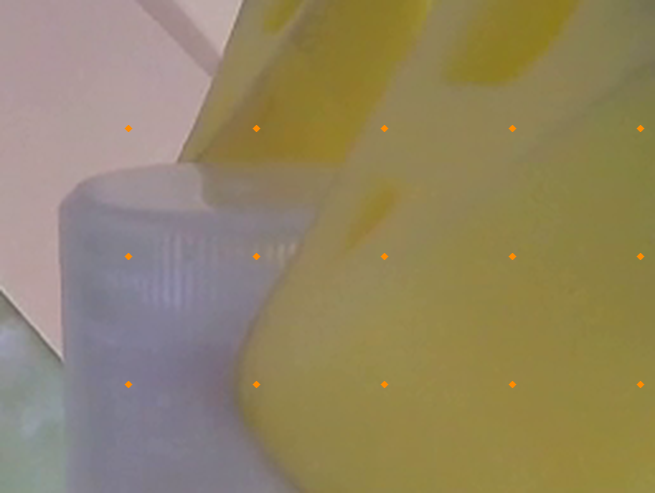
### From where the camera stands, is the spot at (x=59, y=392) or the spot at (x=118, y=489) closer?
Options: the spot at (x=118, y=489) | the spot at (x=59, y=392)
the spot at (x=118, y=489)

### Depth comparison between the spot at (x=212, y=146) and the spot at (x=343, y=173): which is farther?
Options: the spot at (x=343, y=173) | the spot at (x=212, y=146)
the spot at (x=212, y=146)

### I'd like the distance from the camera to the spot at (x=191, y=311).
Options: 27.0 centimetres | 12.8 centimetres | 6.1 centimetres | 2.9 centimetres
6.1 centimetres

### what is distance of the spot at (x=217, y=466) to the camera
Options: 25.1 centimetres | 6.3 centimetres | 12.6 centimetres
6.3 centimetres

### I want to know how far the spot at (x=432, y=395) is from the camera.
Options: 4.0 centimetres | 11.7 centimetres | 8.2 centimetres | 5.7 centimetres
5.7 centimetres

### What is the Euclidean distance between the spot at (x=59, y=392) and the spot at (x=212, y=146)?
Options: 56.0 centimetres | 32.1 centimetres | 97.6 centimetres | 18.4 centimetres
18.4 centimetres

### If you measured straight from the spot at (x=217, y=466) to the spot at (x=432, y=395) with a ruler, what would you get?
1.5 centimetres

